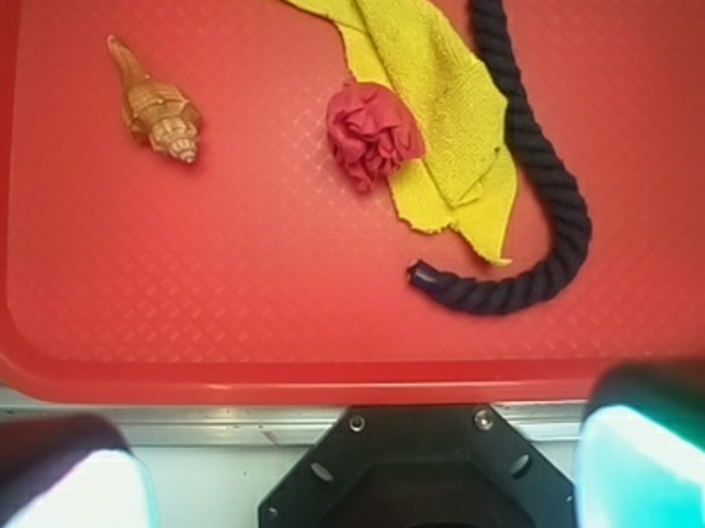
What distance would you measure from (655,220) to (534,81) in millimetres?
99

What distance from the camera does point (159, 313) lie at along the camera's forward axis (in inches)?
12.19

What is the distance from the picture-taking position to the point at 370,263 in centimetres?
30.7

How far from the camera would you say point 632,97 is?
1.011 feet

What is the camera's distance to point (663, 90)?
1.010 ft

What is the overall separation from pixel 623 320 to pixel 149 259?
0.822 feet

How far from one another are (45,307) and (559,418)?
275 mm

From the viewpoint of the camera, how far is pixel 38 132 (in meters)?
0.32

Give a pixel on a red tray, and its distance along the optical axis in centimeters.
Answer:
[364, 343], 30.5 centimeters

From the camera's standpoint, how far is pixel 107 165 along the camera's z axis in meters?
0.32

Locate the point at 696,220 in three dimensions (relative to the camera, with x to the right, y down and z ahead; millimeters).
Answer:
(184, -23, 303)

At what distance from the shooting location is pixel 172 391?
0.29 metres

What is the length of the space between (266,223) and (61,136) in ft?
0.41

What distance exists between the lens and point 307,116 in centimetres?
31.3

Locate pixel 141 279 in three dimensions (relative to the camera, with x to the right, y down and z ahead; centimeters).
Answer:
(-11.1, 0.8, 31.1)

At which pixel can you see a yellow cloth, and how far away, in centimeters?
(409, 74), 30.2 centimeters
